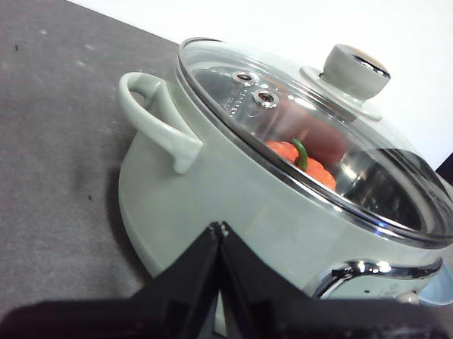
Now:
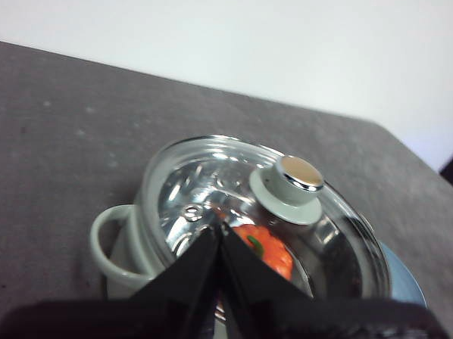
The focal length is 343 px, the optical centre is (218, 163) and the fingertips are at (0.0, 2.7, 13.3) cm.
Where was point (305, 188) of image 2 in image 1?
[376, 70]
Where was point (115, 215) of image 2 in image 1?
[143, 85]
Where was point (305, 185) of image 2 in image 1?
[376, 68]
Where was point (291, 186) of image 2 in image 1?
[360, 67]
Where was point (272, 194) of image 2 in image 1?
[331, 85]
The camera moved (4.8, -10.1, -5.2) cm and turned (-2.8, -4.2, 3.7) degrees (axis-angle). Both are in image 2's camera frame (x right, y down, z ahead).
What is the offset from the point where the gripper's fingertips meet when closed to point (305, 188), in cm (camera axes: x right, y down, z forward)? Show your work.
Same point in image 1: (376, 70)
Lens distortion: small
With the camera's turn undone = (376, 70) rotated by (2.8, 4.2, -3.7) degrees = (403, 36)
Shift in y = 36 − 188 = -152 px
Pixels from centre = 36 − 163 = -127 px
Depth = (focal length × move down − pixels from centre × move ahead) ÷ shift = (343 × (-10.1) − (-127) × (-5.2)) ÷ (-152) = (-3464.3 − 660.4) ÷ (-152) = -4124.7 ÷ (-152) = 27.1 cm
Right of the camera = (x − centre x) × depth ÷ focal length = (305 − 218) × 27.1 ÷ 343 = 6.9 cm
Down from the camera = (y − centre y) × depth ÷ focal length = (188 − 163) × 27.1 ÷ 343 = 2.0 cm
Offset = (right, down, depth) − fingertips = (6.9, 2.0, 27.1) − (0.0, 2.7, 13.3) = (6.9, -0.7, 13.8) cm
Would closing now pinch that exact spot? no
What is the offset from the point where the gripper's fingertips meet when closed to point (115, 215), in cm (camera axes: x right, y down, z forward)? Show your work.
Same point in image 1: (143, 85)
Lens distortion: small
With the camera's turn undone = (143, 85) rotated by (2.8, 4.2, -3.7) degrees = (163, 73)
Shift in y = 73 − 215 = -142 px
Pixels from centre = 73 − 163 = -90 px
Depth = (focal length × move down − pixels from centre × move ahead) ÷ shift = (343 × (-10.1) − (-90) × (-5.2)) ÷ (-142) = (-3464.3 − 468) ÷ (-142) = -3932.3 ÷ (-142) = 27.7 cm
Right of the camera = (x − centre x) × depth ÷ focal length = (115 − 218) × 27.7 ÷ 343 = -8.3 cm
Down from the camera = (y − centre y) × depth ÷ focal length = (215 − 163) × 27.7 ÷ 343 = 4.2 cm
Offset = (right, down, depth) − fingertips = (-8.3, 4.2, 27.7) − (0.0, 2.7, 13.3) = (-8.3, 1.5, 14.4) cm
Would closing now pinch that exact spot? no
